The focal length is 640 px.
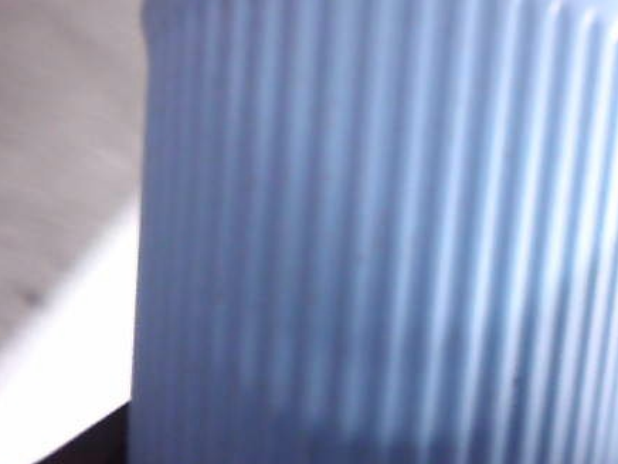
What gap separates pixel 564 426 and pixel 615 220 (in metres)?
0.02

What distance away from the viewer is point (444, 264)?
6.1 cm

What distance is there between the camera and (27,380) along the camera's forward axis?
0.25 m

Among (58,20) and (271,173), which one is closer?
(271,173)

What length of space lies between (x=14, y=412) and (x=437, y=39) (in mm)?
232

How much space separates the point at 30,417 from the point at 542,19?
0.790 feet

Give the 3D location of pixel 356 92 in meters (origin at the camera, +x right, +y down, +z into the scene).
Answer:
(0.005, -0.013, 0.061)

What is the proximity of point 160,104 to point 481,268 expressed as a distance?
0.04m

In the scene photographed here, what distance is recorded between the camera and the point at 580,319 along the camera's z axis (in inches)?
2.56

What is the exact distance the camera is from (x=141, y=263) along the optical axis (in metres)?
0.08

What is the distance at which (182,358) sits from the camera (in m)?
0.07

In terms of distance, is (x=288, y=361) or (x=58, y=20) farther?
(x=58, y=20)

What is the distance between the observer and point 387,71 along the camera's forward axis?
61 millimetres

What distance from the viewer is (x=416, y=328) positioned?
0.06 meters

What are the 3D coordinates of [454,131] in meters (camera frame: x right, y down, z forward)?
(0.014, -0.010, 0.061)

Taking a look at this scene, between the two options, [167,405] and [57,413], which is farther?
[57,413]

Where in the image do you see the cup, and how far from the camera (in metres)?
(401, 268), 0.061 metres

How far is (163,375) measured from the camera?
0.07 meters
